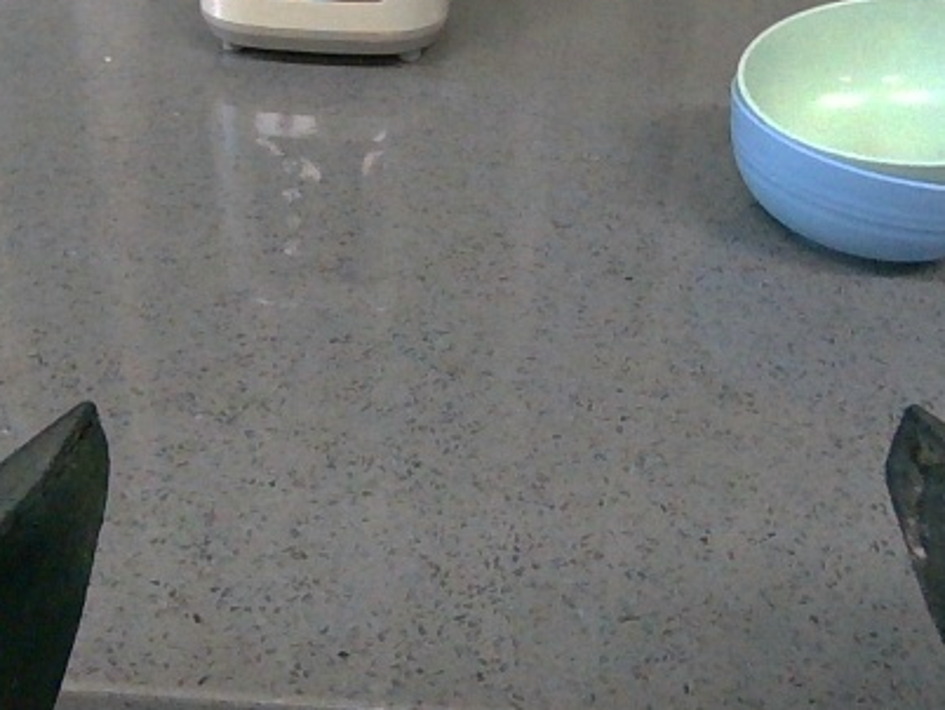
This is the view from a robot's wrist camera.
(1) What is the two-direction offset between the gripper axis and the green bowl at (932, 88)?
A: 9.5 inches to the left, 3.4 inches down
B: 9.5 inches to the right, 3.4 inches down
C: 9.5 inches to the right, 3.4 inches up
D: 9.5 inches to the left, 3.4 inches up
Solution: B: 9.5 inches to the right, 3.4 inches down
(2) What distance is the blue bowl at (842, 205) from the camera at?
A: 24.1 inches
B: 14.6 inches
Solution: B: 14.6 inches
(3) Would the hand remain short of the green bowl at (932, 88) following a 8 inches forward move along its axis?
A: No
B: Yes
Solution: B: Yes
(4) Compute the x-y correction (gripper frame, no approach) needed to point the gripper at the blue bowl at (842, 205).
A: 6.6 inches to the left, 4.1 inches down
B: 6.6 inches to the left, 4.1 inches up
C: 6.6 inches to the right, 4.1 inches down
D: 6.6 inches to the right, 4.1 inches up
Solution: C: 6.6 inches to the right, 4.1 inches down
